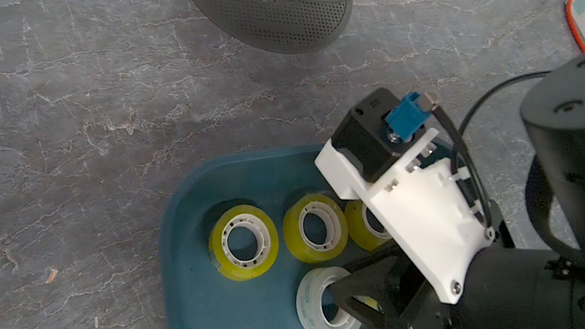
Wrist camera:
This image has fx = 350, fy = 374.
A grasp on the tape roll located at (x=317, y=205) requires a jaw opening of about 0.051 meters.
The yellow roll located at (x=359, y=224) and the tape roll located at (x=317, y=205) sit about 0.039 meters from each other.
